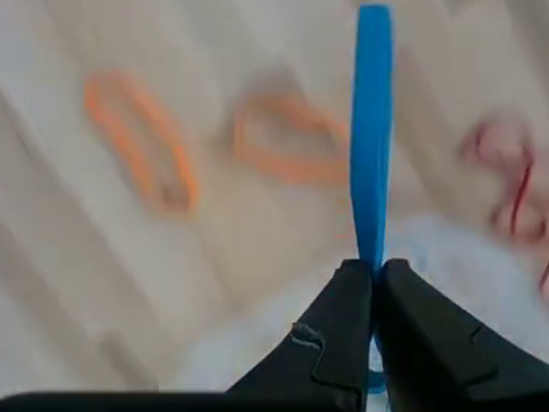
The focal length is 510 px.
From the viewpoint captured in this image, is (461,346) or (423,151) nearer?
(461,346)

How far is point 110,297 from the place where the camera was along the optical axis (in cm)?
30.8

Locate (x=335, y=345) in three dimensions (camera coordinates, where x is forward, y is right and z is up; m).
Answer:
(0.069, 0.008, -0.019)

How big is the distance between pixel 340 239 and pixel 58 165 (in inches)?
6.23

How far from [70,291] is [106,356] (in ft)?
0.146

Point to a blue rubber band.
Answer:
(373, 125)

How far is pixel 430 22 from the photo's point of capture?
0.253 m

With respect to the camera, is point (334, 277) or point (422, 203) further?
point (422, 203)

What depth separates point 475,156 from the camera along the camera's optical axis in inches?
10.49

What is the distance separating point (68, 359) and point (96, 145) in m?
0.131

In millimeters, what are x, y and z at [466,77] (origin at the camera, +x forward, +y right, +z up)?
(257, 100, 67)

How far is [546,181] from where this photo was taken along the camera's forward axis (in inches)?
10.44

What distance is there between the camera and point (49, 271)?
0.308 m

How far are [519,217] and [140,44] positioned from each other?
0.223 metres

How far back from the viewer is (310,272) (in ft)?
0.958

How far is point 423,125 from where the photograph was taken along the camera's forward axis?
0.871ft

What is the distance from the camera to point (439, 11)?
0.823 feet
